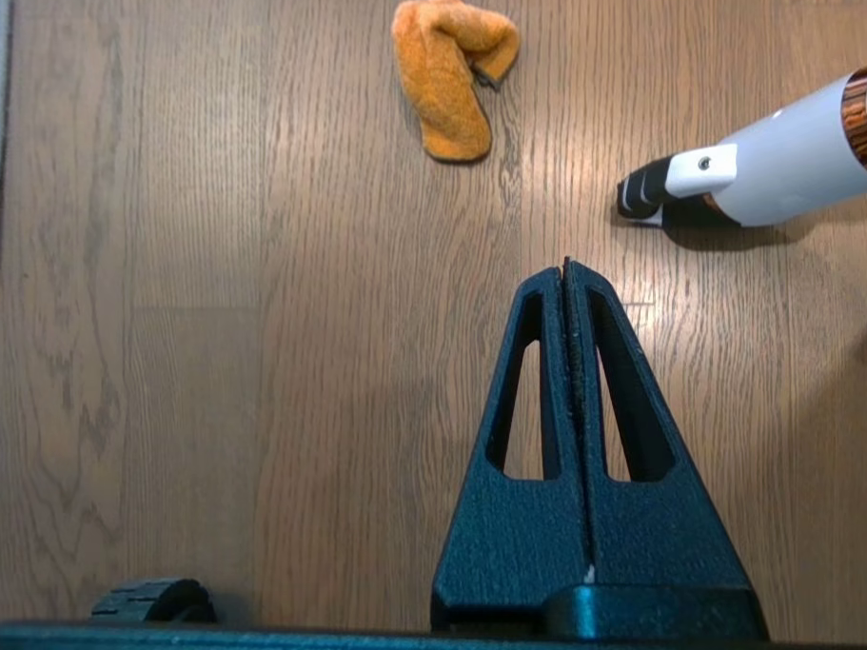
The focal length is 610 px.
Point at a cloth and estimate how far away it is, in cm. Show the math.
Pixel: (449, 74)
Endpoints: (423, 146), (465, 2)
Apparent span = sqrt((465 - 423)^2 + (146 - 2)^2) = 150 px
Real span ≈ 13.2 cm
Distance = focal length * real span / apparent span = 610 * 13.2 / 150 = 53.7 cm
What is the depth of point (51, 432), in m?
0.58
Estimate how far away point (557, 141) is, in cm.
59.9
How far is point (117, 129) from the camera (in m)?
0.61
